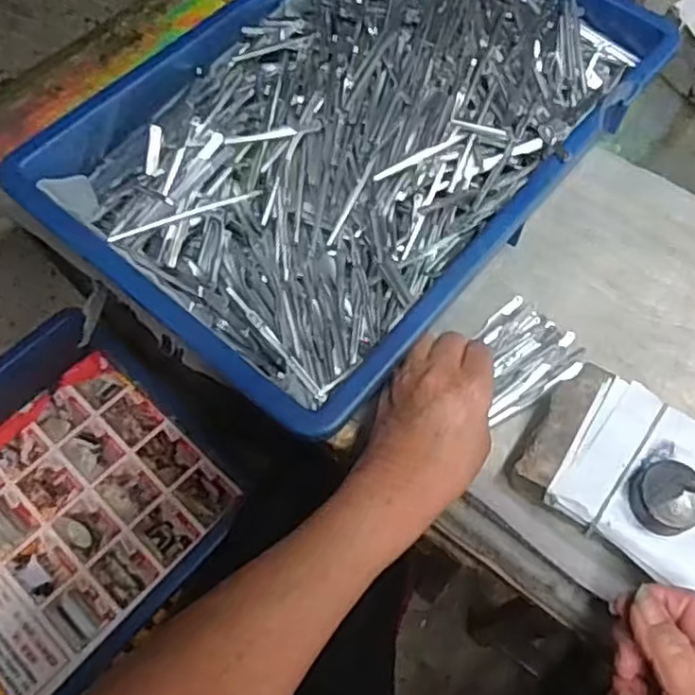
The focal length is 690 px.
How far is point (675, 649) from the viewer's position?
319 mm

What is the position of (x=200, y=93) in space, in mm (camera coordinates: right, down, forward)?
(-98, -175, 479)

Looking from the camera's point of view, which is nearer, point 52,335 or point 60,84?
point 60,84

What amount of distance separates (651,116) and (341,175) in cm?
28.2

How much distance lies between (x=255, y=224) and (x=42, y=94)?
244mm

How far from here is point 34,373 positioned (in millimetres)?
743

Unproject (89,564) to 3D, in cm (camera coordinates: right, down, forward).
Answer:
(-23.3, 19.8, 69.4)

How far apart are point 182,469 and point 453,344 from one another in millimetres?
405

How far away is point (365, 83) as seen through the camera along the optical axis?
1.583ft

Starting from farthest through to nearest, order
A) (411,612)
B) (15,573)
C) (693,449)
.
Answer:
(411,612) > (15,573) > (693,449)

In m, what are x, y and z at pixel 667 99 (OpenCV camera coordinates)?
(0.276, -0.214, 0.553)

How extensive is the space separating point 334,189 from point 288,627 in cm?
27.3

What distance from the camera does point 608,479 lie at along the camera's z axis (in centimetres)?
39.5

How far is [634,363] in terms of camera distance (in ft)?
1.526

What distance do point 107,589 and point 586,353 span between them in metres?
0.488

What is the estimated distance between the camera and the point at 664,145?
0.539 m

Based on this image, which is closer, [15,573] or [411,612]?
[15,573]

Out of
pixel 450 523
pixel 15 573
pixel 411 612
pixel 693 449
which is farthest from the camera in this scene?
pixel 411 612

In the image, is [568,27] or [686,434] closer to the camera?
[686,434]

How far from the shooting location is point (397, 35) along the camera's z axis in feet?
1.624

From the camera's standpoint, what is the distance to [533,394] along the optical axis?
0.458 metres

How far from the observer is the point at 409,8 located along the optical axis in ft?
1.655

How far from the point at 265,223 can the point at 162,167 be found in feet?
0.250
